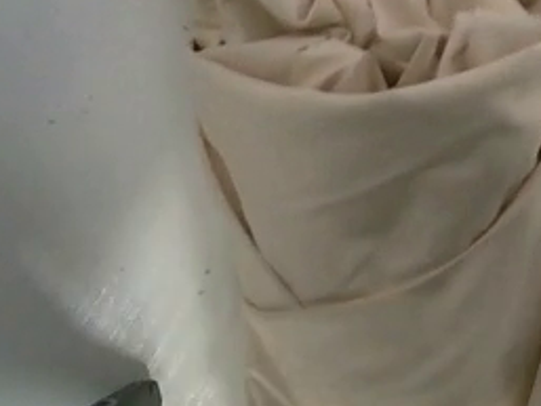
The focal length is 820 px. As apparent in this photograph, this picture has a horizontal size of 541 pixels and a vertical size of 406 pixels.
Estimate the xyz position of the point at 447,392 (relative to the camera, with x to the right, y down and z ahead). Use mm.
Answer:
(26, 28, 115)

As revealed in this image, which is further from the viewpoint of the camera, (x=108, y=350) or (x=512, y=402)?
(x=108, y=350)

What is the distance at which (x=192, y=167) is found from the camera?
14.2cm

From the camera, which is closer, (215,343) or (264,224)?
(264,224)

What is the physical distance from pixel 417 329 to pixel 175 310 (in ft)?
0.17

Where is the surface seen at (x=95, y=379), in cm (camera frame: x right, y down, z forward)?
(-3.1, 3.2, 14.7)

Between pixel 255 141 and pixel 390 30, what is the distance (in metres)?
0.02

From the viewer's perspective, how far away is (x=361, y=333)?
11.6 centimetres

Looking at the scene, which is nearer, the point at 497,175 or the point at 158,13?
the point at 497,175

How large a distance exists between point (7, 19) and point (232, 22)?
0.03m

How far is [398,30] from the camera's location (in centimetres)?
11.3

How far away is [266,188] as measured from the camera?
117mm

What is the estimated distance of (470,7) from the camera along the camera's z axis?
0.11m

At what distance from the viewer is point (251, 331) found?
0.431ft

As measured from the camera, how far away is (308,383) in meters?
0.13

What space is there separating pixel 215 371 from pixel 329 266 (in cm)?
5.2

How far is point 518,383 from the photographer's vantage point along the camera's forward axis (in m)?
0.11

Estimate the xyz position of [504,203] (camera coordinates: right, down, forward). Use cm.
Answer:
(3.2, 0.0, 10.7)

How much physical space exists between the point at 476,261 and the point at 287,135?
0.03 m

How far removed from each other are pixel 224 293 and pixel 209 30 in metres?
0.05

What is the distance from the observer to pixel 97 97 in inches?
5.13
